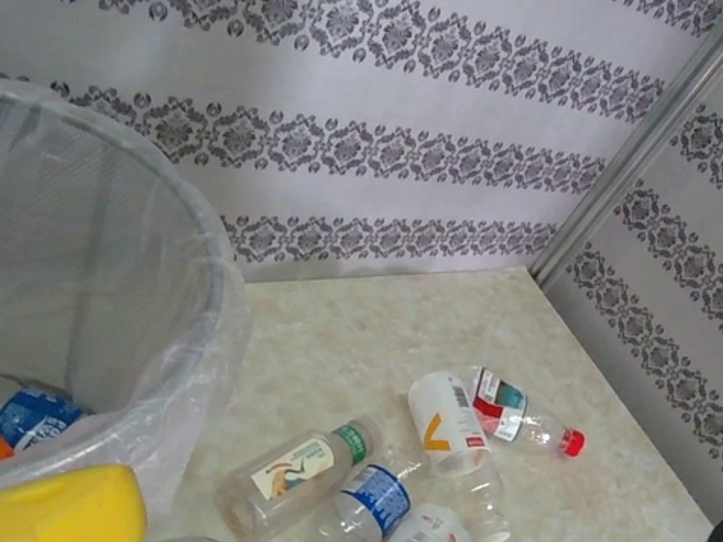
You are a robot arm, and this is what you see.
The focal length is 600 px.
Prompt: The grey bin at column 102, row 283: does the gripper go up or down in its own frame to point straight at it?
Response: down

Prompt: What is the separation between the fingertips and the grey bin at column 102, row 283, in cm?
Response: 41.1 cm

